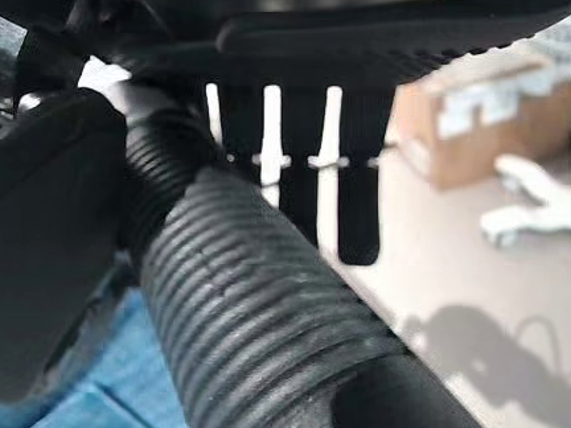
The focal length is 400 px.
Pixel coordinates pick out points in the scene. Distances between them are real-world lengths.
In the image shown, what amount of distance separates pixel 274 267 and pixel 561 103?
1.194 meters

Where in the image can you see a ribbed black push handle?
(265,348)

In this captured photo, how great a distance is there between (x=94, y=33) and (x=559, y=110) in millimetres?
1213

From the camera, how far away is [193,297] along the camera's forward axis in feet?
0.198

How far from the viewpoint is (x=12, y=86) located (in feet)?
0.183

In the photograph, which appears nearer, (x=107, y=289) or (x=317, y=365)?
(x=317, y=365)

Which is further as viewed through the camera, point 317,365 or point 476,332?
point 476,332

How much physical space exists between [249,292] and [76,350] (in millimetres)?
46

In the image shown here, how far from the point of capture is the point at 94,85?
7.9cm

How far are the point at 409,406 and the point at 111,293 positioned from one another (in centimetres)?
6.0

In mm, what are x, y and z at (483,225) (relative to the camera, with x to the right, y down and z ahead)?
(486, 28, 1037)

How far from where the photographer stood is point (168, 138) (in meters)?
0.078

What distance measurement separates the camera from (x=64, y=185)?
0.062 m

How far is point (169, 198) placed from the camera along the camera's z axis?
0.071 m

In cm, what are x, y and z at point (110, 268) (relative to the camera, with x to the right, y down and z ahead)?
(-3.5, 1.1, 7.7)

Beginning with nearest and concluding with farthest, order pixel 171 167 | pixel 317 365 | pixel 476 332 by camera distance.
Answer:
1. pixel 317 365
2. pixel 171 167
3. pixel 476 332

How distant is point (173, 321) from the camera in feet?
0.200

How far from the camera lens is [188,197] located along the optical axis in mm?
70
